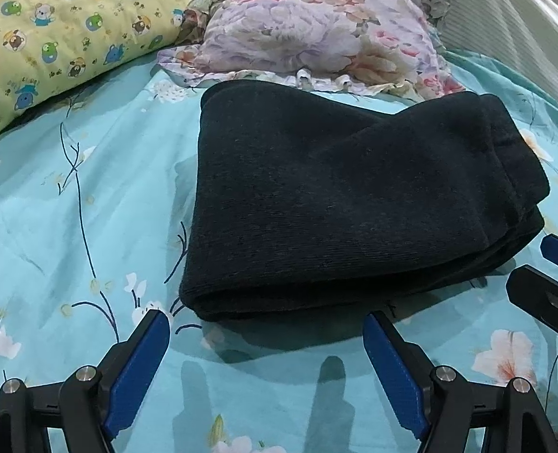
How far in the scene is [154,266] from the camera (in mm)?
163

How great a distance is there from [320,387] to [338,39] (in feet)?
1.320

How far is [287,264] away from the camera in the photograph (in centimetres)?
10.8

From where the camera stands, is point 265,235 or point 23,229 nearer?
point 265,235

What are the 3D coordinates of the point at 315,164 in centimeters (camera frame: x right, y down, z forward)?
(1.8, -3.1, 14.1)

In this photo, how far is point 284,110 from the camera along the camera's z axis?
0.162 metres

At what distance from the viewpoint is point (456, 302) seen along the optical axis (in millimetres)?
161

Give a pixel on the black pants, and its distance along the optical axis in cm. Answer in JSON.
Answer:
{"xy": [348, 210], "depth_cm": 12.1}

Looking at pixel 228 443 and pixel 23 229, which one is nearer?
pixel 228 443

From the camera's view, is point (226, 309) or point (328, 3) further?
point (328, 3)

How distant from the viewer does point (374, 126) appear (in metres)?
0.158

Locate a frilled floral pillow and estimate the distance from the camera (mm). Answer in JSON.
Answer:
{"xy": [310, 30], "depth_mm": 338}

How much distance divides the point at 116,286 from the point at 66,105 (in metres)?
0.293

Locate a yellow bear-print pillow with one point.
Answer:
(34,25)

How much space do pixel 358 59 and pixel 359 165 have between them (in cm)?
29.7

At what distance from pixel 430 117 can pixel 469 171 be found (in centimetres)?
4.1

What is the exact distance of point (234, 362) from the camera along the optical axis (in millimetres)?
129

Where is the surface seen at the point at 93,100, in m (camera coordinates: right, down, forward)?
(-0.228, -0.160, 0.288)

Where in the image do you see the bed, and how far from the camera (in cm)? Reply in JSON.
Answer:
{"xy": [34, 224], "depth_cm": 16.8}

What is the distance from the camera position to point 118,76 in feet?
1.073

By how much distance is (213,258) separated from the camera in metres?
0.111
